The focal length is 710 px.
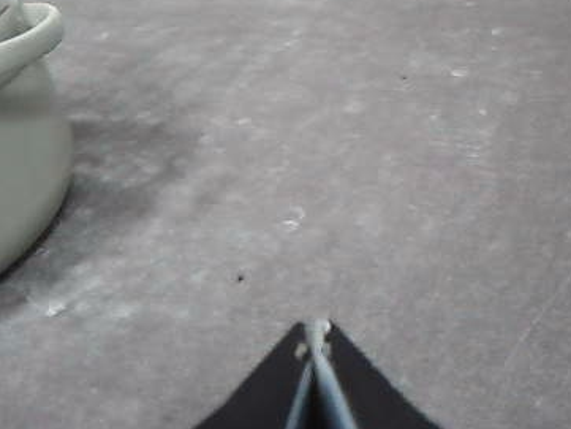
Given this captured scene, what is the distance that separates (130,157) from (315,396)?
36.2 centimetres

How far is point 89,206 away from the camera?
1.348 ft

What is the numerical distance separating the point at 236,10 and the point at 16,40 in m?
0.41

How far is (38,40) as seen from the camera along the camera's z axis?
0.958 feet

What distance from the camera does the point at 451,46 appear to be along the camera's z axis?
0.54 meters

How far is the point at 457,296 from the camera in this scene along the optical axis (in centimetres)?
31.1

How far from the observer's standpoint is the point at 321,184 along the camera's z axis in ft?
1.31

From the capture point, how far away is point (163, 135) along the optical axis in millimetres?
475

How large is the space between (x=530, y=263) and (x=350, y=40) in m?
0.31

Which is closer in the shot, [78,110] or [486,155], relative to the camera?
[486,155]

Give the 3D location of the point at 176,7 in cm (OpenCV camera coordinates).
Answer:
(-10.6, -20.3, 70.0)

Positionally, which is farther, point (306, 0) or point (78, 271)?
point (306, 0)

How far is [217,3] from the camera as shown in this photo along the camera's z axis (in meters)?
0.70

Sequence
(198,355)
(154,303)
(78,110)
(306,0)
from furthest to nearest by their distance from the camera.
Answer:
(306,0), (78,110), (154,303), (198,355)

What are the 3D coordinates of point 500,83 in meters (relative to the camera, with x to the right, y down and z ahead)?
(0.147, -0.090, 0.479)

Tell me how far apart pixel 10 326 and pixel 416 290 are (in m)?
0.18

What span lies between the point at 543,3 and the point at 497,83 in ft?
0.54

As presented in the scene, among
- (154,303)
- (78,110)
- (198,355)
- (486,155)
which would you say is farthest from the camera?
(78,110)

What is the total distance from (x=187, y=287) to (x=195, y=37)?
1.127 ft

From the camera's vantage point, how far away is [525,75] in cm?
48.4

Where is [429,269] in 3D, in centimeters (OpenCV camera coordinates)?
(6.7, 2.6, 32.8)

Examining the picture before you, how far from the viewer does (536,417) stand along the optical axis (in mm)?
255

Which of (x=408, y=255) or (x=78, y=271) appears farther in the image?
(x=78, y=271)
